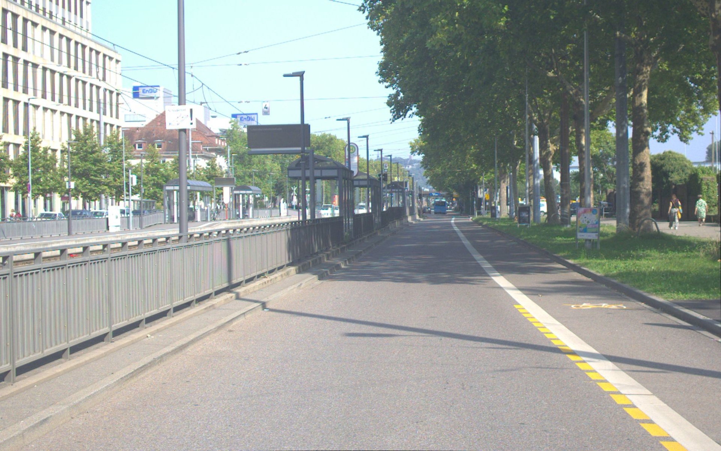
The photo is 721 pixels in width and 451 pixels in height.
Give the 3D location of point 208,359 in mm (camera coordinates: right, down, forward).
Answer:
(-1523, 1397, 13124)

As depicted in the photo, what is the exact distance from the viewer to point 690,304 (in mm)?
19337

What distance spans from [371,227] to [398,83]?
29.4ft

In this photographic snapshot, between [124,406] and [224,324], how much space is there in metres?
5.97

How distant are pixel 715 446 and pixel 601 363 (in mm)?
4558

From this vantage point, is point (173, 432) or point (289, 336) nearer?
point (173, 432)

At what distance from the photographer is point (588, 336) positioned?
52.2ft

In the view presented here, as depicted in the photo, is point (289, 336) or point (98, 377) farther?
point (289, 336)

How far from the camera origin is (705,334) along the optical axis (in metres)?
16.4

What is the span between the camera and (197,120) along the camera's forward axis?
667 inches

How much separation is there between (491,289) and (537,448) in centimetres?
1594

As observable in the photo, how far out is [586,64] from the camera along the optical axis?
173ft

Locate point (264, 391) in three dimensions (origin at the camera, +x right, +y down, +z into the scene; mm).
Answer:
(-803, 1443, 10992)

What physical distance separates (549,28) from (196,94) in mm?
22776

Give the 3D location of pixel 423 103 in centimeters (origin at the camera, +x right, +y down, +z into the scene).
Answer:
(281, -499, 5508)

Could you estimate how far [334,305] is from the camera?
67.3 feet

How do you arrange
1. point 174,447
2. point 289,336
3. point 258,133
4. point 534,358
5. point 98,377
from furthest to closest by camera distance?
point 258,133, point 289,336, point 534,358, point 98,377, point 174,447

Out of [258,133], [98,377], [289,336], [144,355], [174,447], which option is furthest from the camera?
[258,133]

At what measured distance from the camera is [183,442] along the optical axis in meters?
8.55

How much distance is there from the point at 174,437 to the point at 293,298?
12.3 meters

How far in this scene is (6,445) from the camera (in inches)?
308

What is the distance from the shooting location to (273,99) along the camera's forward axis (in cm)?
4810

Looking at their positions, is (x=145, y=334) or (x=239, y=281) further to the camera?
(x=239, y=281)
